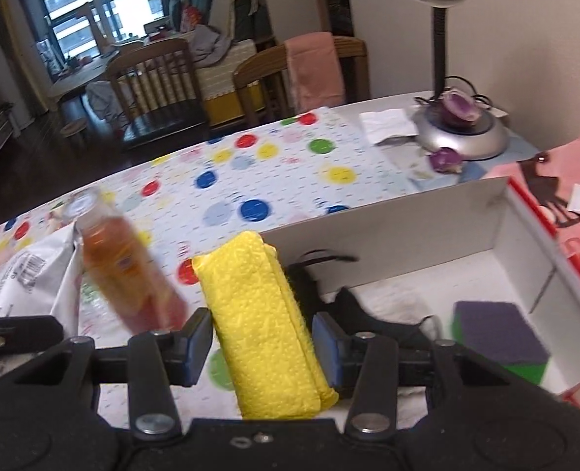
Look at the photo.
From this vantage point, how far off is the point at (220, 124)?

191.2 centimeters.

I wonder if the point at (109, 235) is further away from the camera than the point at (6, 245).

No.

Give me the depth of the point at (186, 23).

280.2 centimeters.

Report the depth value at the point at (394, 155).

53.6 centimeters.

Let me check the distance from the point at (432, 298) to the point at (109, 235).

30.8 centimeters.

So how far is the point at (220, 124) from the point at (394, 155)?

155.4 centimeters.

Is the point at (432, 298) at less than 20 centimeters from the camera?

No.

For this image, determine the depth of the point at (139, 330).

33.9 centimeters.

